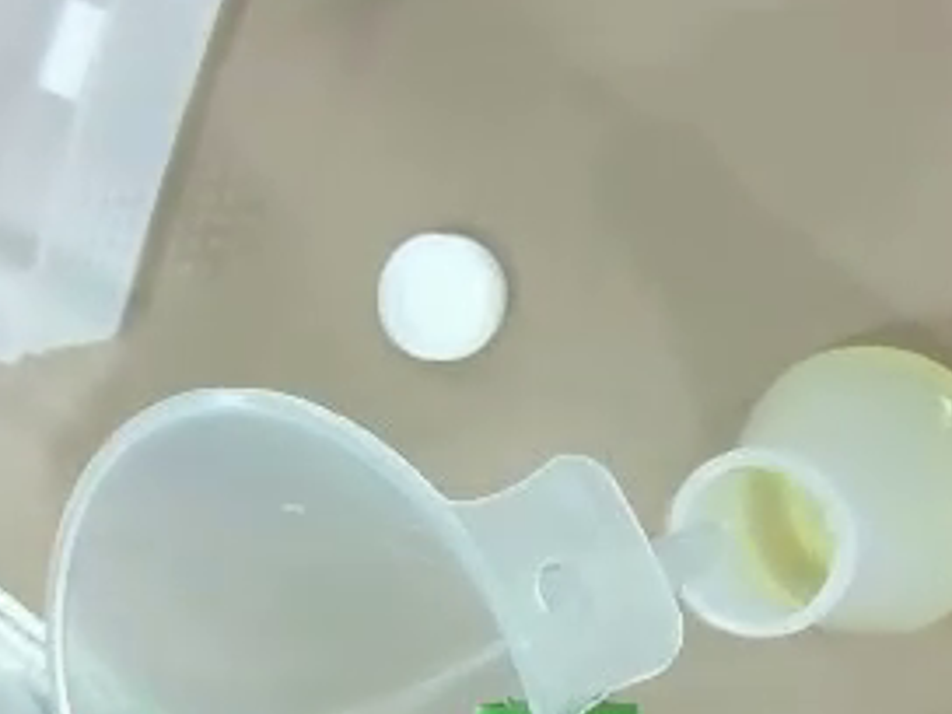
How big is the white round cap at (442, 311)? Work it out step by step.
True size ≈ 5.3 cm
Endpoints: (442, 232), (442, 358)
Size in pixels = 358 - 232 = 126 px
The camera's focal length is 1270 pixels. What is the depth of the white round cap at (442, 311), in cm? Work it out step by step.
Depth = focal length × true size / size in pixels = 1270 × 5.3 / 126 = 53.4 cm
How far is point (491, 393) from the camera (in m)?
0.527
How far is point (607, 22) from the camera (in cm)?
49.3
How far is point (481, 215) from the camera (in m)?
0.524
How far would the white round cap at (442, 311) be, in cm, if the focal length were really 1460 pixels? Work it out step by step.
Depth = focal length × true size / size in pixels = 1460 × 5.3 / 126 = 61.4 cm
